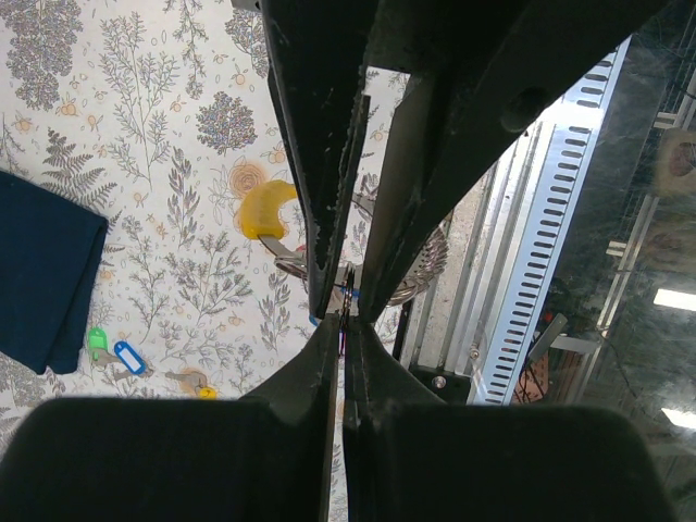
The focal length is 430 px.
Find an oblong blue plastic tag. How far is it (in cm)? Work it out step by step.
Position in the image: (124, 350)
Edge pixels: (116, 343), (142, 372)
Size in the image = √((142 − 116)² + (372 − 343)²) = 39 px
True size ≈ 4.8 cm
Depth = focal length × true size ÷ size in the image = 430 × 4.8 ÷ 39 = 52.9 cm
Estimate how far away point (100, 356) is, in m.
0.53
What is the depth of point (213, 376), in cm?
51.4
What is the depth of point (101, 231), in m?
0.46
